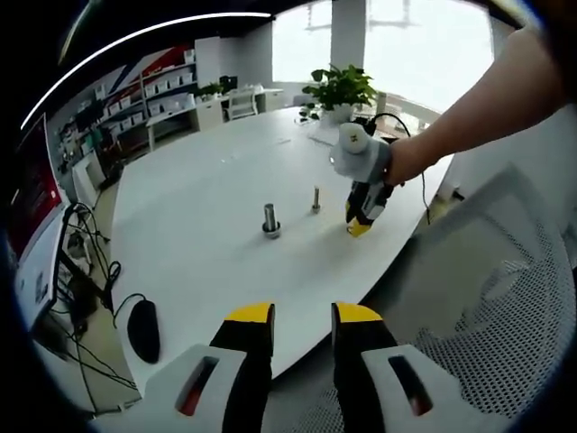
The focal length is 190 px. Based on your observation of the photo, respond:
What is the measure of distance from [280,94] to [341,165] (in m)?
3.714

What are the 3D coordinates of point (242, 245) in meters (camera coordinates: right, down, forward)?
(-0.104, 0.052, 0.345)

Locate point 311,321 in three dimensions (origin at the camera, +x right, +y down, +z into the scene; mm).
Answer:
(19, 148, 244)

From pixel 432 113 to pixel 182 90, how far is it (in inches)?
222.62

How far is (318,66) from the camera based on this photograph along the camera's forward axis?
2.519 meters

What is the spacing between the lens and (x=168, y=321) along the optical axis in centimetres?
22.1

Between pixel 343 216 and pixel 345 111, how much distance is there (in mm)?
812

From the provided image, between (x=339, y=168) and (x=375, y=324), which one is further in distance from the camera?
(x=339, y=168)

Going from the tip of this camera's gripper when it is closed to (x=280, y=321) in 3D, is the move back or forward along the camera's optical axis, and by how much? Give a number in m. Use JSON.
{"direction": "forward", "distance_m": 0.119}

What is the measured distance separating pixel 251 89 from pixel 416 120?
2.886 metres

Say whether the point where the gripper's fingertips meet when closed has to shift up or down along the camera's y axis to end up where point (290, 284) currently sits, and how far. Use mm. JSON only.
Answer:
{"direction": "down", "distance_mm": 54}

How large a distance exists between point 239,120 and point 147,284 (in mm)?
1100

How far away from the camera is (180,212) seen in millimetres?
414

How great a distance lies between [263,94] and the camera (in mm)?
3003

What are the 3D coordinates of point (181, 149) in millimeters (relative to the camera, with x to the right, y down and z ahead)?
(-560, -331, 746)

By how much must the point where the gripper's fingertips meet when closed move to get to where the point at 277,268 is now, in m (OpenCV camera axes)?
(-0.033, 0.033, 0.187)

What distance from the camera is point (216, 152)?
2.205 feet

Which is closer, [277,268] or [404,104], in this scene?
[277,268]

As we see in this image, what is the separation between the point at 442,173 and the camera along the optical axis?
0.580 m

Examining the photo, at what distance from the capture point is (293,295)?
27.5 cm

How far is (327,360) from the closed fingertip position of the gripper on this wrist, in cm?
16.7

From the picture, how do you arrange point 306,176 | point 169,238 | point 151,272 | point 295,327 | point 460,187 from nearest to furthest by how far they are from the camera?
1. point 295,327
2. point 151,272
3. point 169,238
4. point 306,176
5. point 460,187

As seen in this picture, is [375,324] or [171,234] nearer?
[375,324]

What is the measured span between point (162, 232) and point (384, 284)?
0.477 metres

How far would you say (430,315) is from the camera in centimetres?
19.9

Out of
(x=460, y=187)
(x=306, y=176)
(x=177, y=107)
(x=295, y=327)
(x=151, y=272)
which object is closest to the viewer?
(x=295, y=327)

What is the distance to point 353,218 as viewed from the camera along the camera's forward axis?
34.8 centimetres
